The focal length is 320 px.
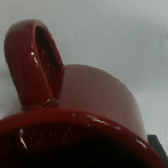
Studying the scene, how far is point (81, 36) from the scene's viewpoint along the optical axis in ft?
0.839

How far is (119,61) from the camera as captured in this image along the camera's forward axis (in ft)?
0.836

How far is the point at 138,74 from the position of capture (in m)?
0.255

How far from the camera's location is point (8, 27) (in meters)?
0.261

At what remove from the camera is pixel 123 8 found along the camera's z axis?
250 mm

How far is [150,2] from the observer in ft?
0.810

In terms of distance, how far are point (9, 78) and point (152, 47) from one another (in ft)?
0.383

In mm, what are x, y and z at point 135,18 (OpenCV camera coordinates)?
(39, -50, 250)

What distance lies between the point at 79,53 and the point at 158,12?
0.068 meters

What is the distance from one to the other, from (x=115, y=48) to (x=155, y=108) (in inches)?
2.25

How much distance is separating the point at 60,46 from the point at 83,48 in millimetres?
18

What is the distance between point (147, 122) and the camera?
0.846ft

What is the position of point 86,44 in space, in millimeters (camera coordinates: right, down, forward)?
(2, -31, 256)

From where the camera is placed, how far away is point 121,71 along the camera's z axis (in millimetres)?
256
